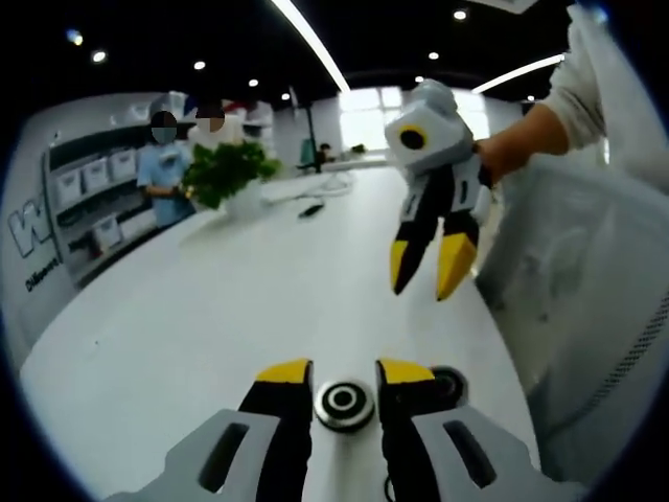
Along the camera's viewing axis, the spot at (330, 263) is 35.4 centimetres out.
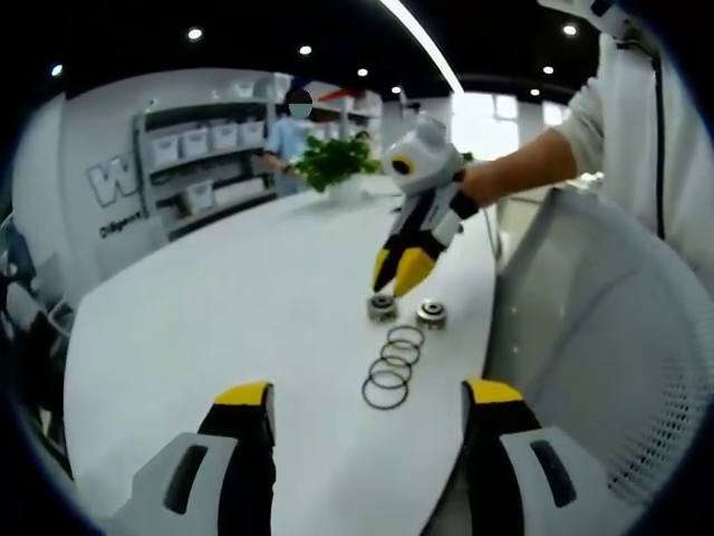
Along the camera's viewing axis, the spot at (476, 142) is 392.9 centimetres out.
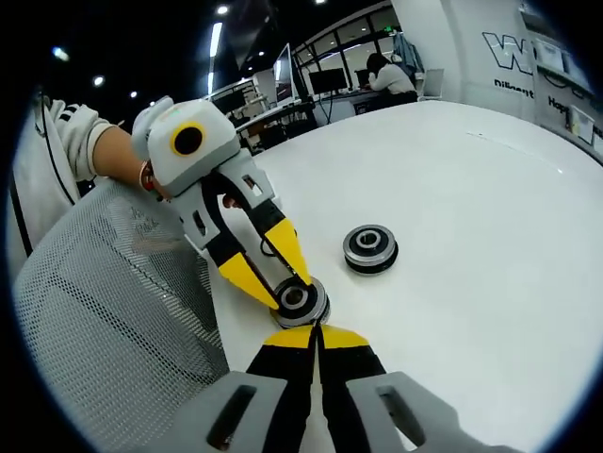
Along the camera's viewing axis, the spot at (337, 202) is 24.2 centimetres out.
